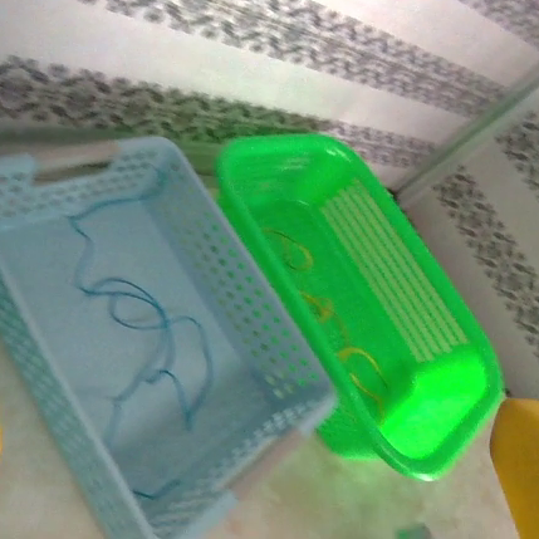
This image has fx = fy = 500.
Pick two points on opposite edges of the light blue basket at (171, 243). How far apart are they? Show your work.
True size ≈ 28.4 cm
Opposite edges: (70, 179), (232, 485)
Size in pixels = √((232 - 70)² + (485 - 179)²) = 346 px
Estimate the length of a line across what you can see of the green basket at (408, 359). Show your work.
True size ≈ 38.6 cm
Opposite edges: (295, 135), (442, 474)
Size in pixels = √((442 - 295)² + (474 - 135)²) = 369 px
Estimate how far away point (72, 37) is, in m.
0.41
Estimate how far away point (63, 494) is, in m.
0.35
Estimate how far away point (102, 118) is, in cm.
50.1
